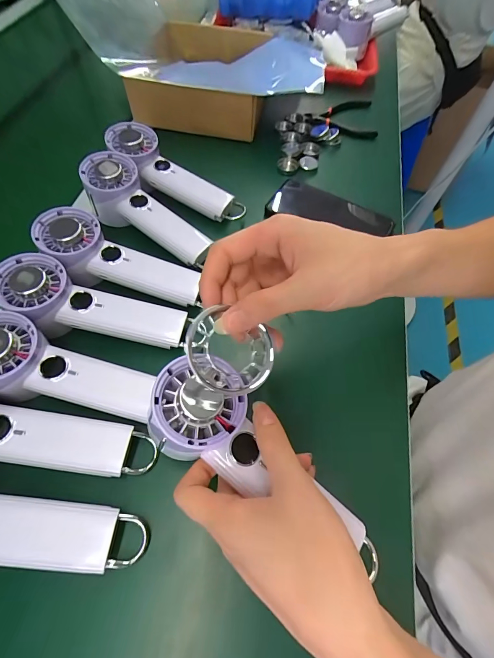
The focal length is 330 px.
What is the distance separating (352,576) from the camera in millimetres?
163

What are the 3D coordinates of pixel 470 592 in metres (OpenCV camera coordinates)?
(0.160, 0.189, 0.236)

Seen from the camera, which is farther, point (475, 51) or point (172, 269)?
point (475, 51)

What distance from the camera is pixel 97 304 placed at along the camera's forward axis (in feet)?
1.030

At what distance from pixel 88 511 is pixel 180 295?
0.202m

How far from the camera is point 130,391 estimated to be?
28.5 centimetres

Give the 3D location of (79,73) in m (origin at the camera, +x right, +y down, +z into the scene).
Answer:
(-0.406, -0.619, 0.795)

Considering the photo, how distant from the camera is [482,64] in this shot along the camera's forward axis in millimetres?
1057

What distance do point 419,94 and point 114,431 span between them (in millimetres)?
1339

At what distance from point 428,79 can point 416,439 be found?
121.1 centimetres

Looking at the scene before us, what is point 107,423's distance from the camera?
27.9 cm

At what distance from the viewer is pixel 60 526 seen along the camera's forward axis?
234 mm

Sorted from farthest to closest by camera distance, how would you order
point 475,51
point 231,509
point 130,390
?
1. point 475,51
2. point 130,390
3. point 231,509

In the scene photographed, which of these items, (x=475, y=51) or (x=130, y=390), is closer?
(x=130, y=390)

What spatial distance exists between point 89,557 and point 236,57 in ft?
2.485

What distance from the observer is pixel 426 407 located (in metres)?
0.350

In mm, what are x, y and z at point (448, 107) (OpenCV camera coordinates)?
(705, -775, 1148)

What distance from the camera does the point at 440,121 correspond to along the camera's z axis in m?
1.192

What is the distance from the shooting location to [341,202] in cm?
43.9

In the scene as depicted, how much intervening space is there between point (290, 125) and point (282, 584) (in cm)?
60.3

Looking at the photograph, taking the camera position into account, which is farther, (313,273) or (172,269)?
(172,269)

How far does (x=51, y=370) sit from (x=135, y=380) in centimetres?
6.9

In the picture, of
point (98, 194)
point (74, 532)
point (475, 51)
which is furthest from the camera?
point (475, 51)
